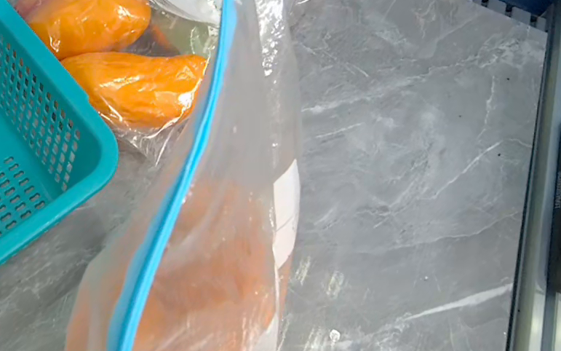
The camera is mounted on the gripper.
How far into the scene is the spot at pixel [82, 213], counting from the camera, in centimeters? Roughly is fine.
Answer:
Looks like 41 cm.
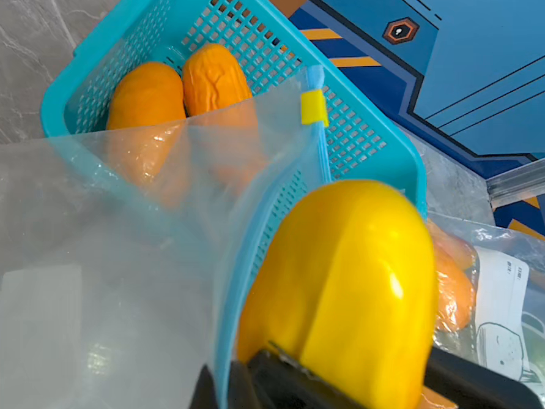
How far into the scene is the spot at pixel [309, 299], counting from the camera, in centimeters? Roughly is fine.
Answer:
Looks like 11 cm.
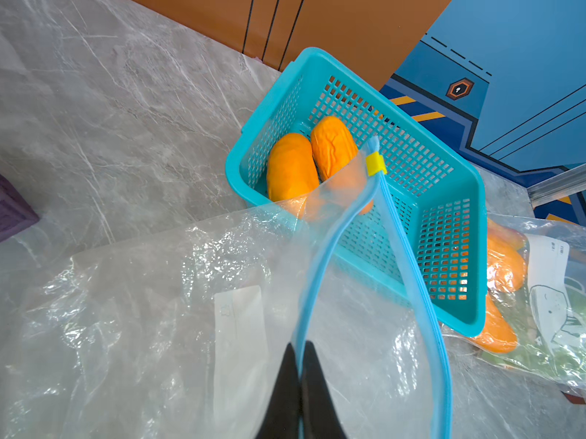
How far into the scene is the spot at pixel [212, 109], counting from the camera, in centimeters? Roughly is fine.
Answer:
Looks like 38 cm.
